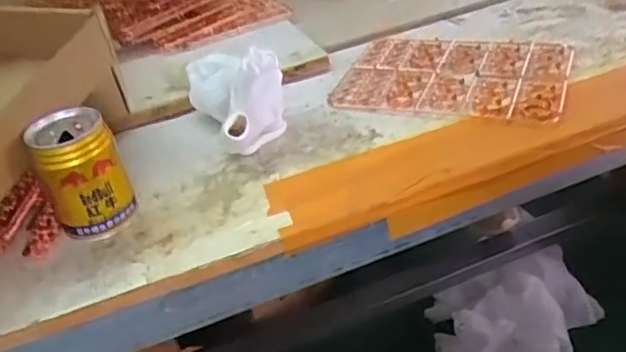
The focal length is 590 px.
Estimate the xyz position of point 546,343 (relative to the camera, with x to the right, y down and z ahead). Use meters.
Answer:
(0.400, 0.286, 1.010)

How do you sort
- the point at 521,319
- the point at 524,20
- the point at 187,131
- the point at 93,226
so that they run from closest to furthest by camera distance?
the point at 93,226
the point at 187,131
the point at 524,20
the point at 521,319

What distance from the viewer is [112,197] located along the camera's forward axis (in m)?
0.471

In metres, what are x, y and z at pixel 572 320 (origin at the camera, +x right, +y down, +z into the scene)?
(0.490, 0.273, 1.112)

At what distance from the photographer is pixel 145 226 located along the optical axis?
19.17 inches

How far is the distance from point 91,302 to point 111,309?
0.63 inches

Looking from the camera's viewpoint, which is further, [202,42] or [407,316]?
[407,316]

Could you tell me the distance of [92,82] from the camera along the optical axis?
573 millimetres

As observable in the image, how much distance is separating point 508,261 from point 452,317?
158 millimetres

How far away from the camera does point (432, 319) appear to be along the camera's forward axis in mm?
1177

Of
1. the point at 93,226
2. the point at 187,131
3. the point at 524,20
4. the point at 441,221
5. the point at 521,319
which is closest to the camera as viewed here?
the point at 93,226

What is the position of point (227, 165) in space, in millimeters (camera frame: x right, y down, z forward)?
(-80, -10, 546)

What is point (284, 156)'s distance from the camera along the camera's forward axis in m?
0.552

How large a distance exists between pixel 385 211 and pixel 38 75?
1.160 ft

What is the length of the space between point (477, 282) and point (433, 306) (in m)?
0.099

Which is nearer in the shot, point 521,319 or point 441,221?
point 441,221

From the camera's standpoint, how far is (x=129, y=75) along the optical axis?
27.24 inches

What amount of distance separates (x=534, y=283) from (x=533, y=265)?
0.074 metres

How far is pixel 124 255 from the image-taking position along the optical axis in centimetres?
46.5

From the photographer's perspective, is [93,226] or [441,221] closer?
[93,226]

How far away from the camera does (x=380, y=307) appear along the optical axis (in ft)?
3.626

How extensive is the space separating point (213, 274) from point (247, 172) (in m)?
0.110

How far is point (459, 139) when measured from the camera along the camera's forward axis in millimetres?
535
